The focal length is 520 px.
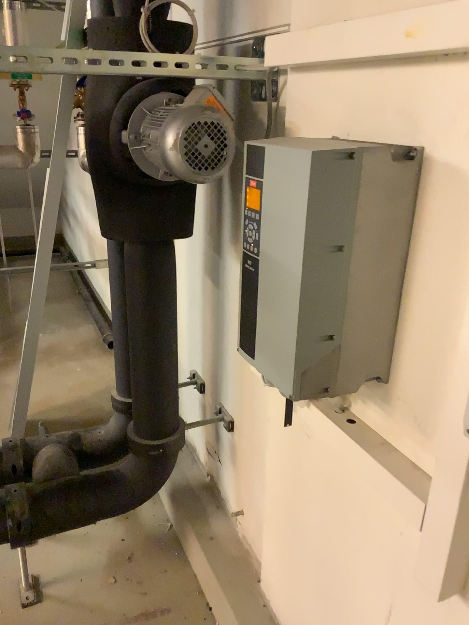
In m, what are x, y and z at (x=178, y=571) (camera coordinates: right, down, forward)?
(-0.20, 0.95, 1.86)

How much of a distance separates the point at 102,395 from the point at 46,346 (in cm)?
80

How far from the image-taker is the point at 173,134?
1.04 metres

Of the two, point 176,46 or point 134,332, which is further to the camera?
point 134,332

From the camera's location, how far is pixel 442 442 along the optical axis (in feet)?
2.53

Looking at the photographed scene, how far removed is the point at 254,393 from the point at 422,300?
79cm

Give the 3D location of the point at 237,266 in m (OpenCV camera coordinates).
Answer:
(0.01, -0.12, 1.60)

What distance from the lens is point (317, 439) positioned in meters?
1.19

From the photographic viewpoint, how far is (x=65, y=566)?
1.85 m

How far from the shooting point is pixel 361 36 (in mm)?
813

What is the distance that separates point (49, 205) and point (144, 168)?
1.17 metres

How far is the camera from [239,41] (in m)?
1.41

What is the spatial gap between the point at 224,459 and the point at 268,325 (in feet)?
3.75

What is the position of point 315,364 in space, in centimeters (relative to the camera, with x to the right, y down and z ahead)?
(14, 10, 88)

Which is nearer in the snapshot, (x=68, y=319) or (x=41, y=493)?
(x=41, y=493)

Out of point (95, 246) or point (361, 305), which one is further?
point (95, 246)

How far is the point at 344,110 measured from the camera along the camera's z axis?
963mm

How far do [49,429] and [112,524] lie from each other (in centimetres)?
74

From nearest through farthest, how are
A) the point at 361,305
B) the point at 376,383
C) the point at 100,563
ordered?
the point at 361,305
the point at 376,383
the point at 100,563

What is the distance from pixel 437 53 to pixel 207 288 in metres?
1.26

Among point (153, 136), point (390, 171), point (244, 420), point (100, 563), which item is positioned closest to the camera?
point (390, 171)

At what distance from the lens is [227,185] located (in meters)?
1.61

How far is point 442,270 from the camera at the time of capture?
2.63 ft
